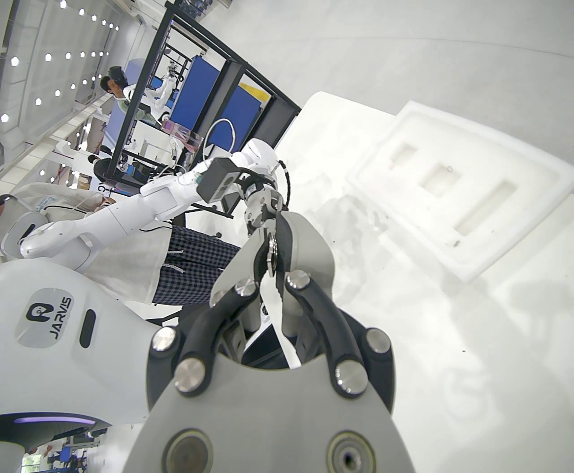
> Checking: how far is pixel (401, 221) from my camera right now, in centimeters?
38.6
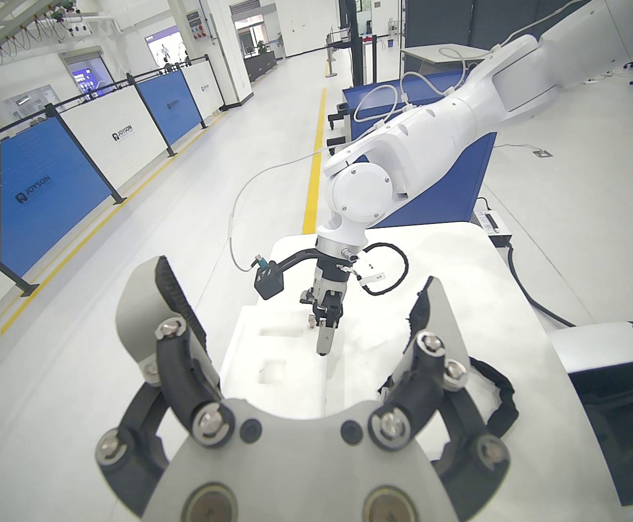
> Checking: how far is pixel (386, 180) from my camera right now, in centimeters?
29.3
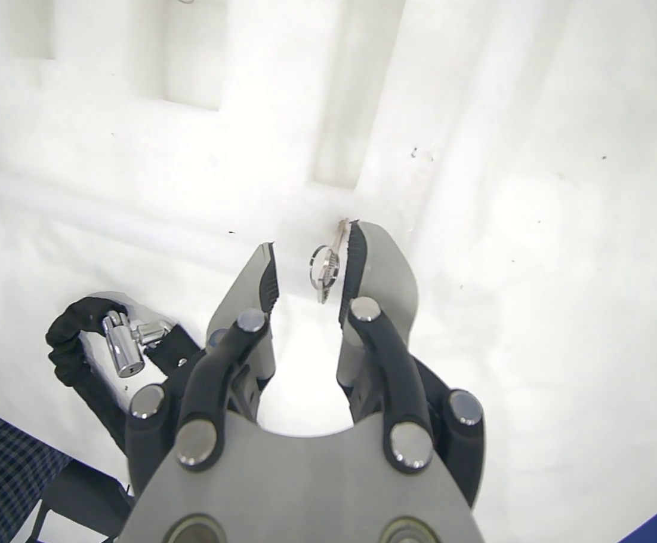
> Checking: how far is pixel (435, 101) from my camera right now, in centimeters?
11.1
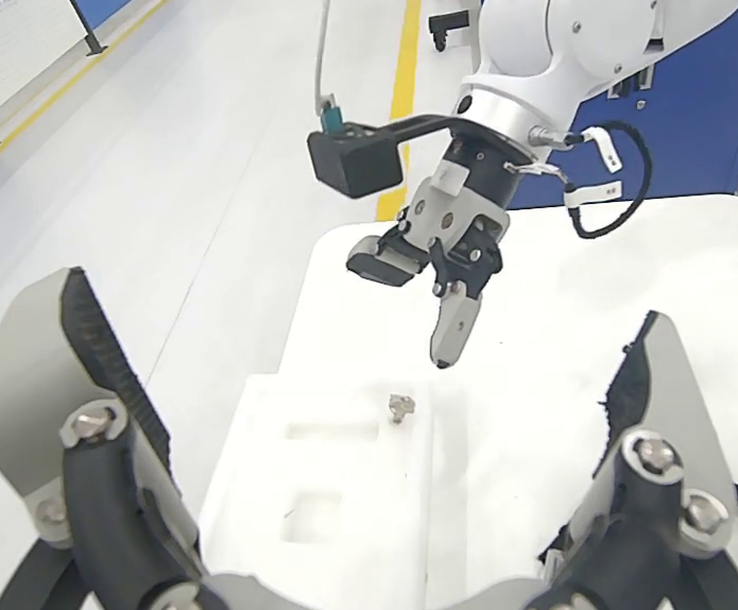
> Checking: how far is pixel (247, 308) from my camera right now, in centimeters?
156.3
